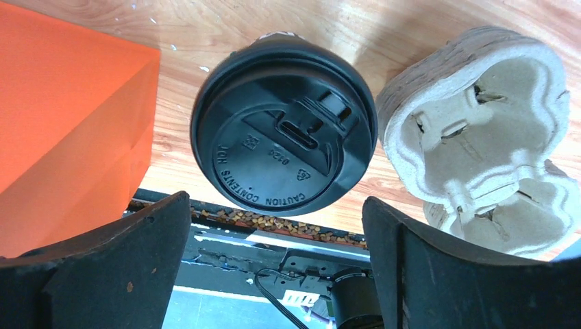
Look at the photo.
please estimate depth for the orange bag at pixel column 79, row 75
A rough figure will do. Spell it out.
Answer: one hundred fifty-five millimetres
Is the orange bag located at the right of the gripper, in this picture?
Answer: no
